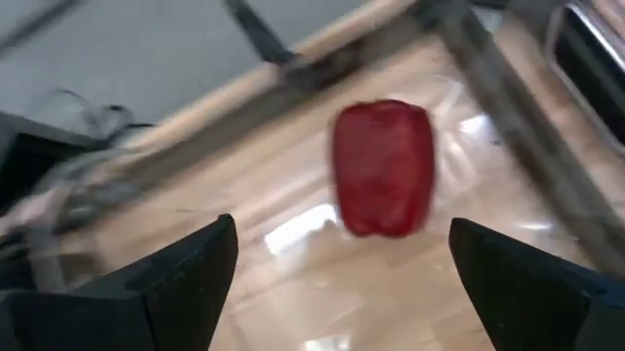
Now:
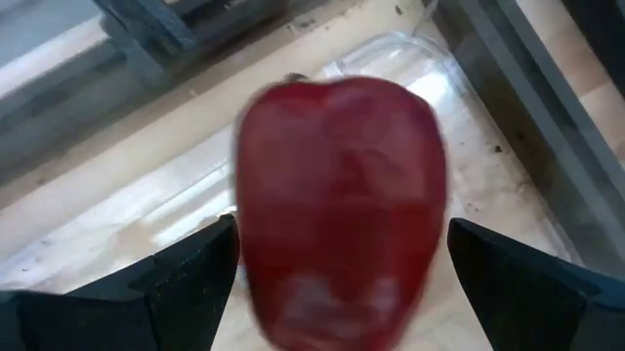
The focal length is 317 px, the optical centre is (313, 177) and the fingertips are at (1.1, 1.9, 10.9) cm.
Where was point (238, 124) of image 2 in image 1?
[335, 125]
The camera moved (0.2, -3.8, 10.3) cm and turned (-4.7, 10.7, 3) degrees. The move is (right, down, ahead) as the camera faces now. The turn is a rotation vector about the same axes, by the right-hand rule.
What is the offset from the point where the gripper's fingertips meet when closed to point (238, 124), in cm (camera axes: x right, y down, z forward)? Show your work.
In image 1: (335, 125)
Lens distortion: small
Without the rotation = (335, 125) rotated by (4.7, -10.7, -3) degrees = (272, 98)
Disparity in x = 272 - 238 = 34 px
Pixels from centre = 272 - 313 = -41 px
Depth = (focal length * move right - pixels from centre * move ahead) / disparity = (317 * 0.2 - (-41) * 10.3) / 34 = (63.4 - (-422.3)) / 34 = 485.7 / 34 = 14.3 cm
Right of the camera = (x - centre x) * depth / focal length = (238 - 313) * 14.3 / 317 = -3.4 cm
Down from the camera = (y - centre y) * depth / focal length = (124 - 177) * 14.3 / 317 = -2.4 cm
From the fingertips = (right, down, depth) - fingertips = (-3.4, -2.4, 14.3) - (1.1, 1.9, 10.9) = (-4.5, -4.3, 3.4) cm
Would closing now pinch that exact spot? no
